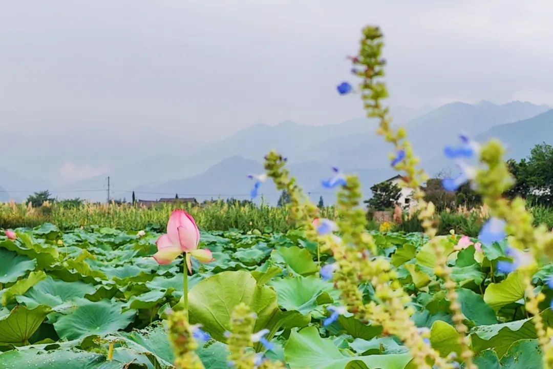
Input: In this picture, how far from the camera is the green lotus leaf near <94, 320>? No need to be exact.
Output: 3.7 m
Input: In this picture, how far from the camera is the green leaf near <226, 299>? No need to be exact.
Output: 3.0 m
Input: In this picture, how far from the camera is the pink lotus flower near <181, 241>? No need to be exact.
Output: 3.0 m
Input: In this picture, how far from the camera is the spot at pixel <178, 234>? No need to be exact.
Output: 3.0 m
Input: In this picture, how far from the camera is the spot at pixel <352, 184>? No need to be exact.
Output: 1.7 m
